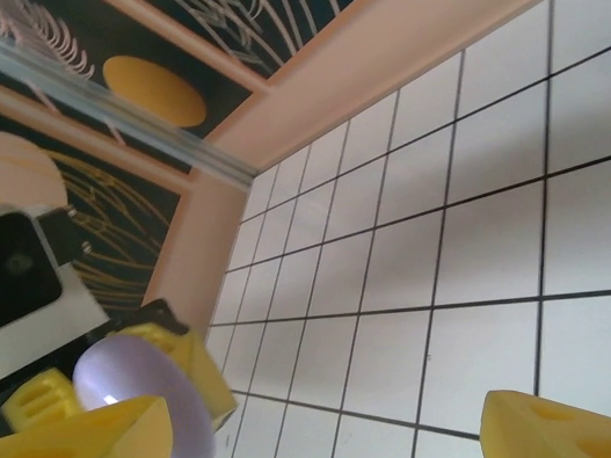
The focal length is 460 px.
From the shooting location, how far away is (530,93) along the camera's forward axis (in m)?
0.404

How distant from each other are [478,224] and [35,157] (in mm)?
720

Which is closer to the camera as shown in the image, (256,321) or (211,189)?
(256,321)

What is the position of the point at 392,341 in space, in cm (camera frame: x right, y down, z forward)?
(8.2, 10.6, 42.3)

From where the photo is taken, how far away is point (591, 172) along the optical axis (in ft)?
1.069

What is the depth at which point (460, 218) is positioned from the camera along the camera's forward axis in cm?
41.4

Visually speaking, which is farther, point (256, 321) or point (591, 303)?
point (256, 321)

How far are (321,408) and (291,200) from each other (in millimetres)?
355

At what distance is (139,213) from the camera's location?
848 millimetres

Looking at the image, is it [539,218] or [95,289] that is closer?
[539,218]

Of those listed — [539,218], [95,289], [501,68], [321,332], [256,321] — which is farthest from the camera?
[95,289]

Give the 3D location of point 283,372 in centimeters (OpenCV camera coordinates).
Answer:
(-2.7, 17.6, 55.4)

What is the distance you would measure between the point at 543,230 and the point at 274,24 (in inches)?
16.81

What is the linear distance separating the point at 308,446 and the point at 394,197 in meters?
0.280

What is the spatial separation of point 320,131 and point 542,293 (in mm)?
491

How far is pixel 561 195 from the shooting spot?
338mm

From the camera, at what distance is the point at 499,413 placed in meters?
0.082

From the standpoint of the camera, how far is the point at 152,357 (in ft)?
0.401

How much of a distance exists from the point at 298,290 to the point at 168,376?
1.593 ft

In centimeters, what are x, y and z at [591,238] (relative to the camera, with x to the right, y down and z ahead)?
(19.5, 0.6, 30.6)

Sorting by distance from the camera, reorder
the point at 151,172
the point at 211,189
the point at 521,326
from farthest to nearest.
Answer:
the point at 211,189 → the point at 151,172 → the point at 521,326

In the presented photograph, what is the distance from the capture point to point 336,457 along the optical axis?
421 mm

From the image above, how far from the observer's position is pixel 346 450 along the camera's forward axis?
414mm
